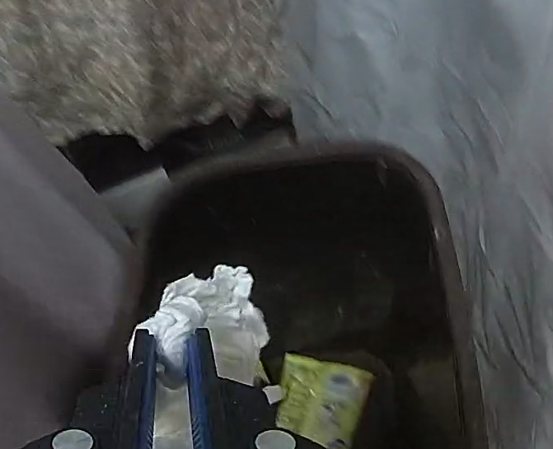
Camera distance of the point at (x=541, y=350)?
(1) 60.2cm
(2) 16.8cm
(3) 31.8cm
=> (3) 31.8cm
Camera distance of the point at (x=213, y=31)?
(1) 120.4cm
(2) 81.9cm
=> (2) 81.9cm
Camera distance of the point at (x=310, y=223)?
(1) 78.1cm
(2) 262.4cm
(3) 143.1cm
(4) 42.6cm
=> (4) 42.6cm
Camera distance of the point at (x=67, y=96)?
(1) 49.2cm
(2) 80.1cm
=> (2) 80.1cm
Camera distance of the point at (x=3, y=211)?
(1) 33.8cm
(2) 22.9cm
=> (2) 22.9cm
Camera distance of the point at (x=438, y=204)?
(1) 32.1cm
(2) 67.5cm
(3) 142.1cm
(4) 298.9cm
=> (1) 32.1cm
